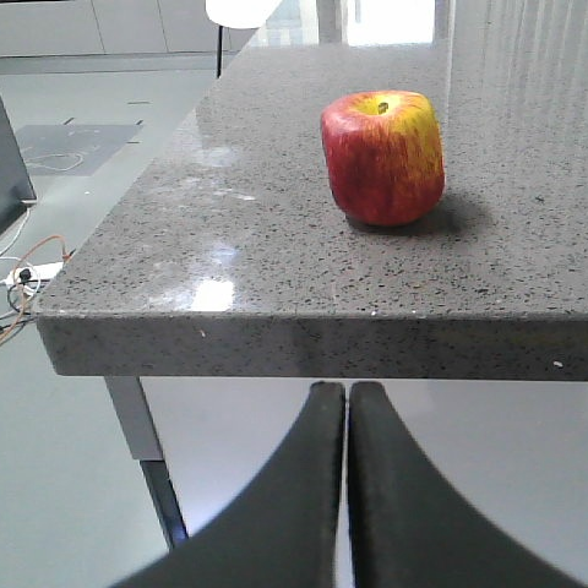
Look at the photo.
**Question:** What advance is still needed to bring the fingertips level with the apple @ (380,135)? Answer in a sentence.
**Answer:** The remaining forward travel before the fingers are even with the apple @ (380,135) is 202 millimeters.

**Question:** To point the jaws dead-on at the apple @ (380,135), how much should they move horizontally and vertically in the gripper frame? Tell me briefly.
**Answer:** Move 18 millimeters right and 29 millimeters up.

